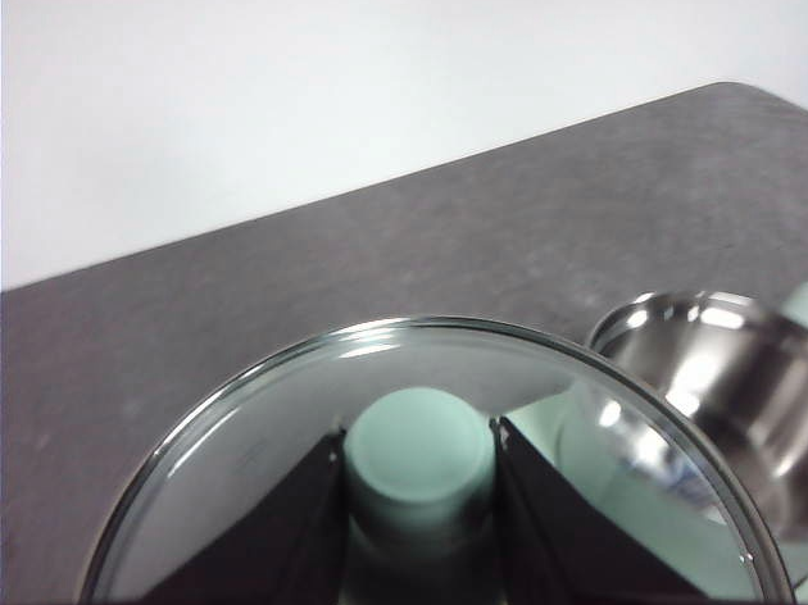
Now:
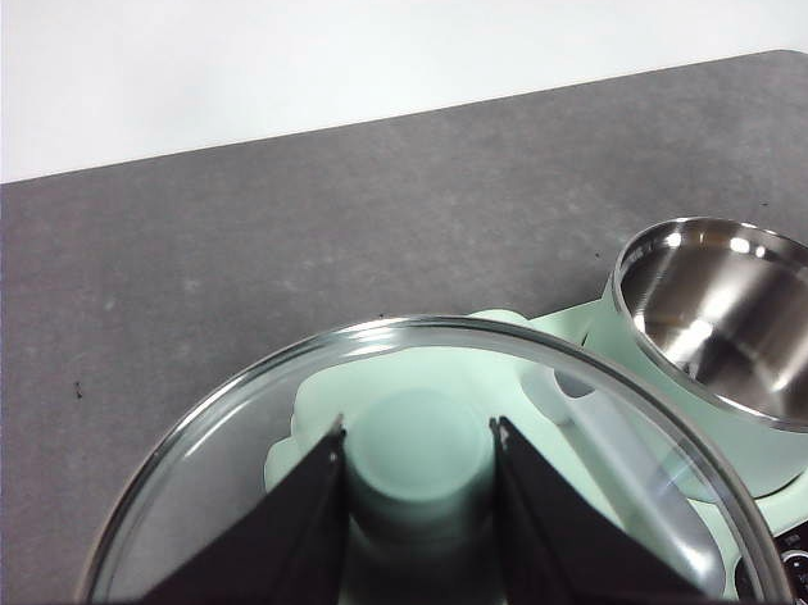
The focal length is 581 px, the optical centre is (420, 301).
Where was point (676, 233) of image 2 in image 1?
[648, 312]
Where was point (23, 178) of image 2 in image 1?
out of view
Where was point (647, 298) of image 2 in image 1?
hidden
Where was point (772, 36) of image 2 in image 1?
[709, 71]
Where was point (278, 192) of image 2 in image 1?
[221, 292]
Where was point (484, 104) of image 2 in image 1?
[431, 171]
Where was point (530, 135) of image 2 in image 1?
[481, 198]
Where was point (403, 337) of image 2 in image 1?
moved
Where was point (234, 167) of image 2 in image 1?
[171, 269]
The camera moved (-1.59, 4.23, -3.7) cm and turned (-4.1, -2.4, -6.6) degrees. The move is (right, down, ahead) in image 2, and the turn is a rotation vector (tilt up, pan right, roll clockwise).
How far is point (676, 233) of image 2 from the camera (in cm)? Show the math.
In image 1: (648, 312)
Lens distortion: small
Corrected for the turn = (648, 312) rotated by (4.1, 2.4, 6.6) degrees = (676, 298)
Parallax in y = 298 - 233 = 65 px
Pixels from centre = 298 - 301 = -3 px
Depth = (focal length * move down - pixels from centre * move ahead) / parallax = (581 * 4.23 - (-3) * (-3.7)) / 65 = (2457.63 - 11.1) / 65 = 2446.53 / 65 = 37.6 cm
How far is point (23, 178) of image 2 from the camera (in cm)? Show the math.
In image 1: out of view, so can't triangulate
Depth ~ 57.7 cm
